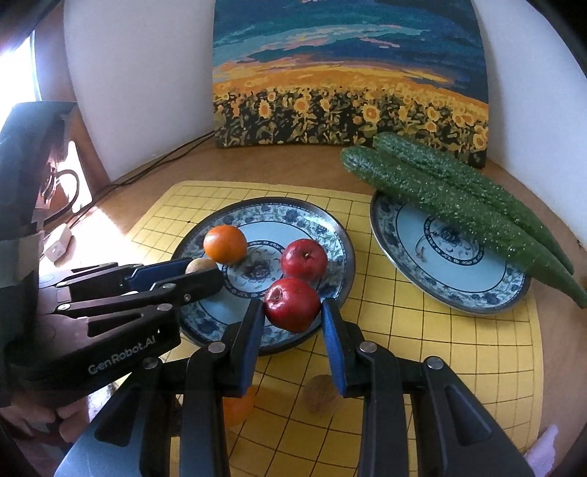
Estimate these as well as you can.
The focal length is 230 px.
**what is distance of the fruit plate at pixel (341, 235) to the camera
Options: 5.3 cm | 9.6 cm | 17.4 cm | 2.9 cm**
17.4 cm

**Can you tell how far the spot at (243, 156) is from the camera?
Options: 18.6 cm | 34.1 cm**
34.1 cm

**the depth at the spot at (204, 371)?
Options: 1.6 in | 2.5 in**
2.5 in

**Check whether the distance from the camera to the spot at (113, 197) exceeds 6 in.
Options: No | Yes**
Yes

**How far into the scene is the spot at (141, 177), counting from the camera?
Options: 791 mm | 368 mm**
368 mm

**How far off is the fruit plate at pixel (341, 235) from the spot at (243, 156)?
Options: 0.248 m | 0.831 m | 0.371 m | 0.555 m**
0.248 m

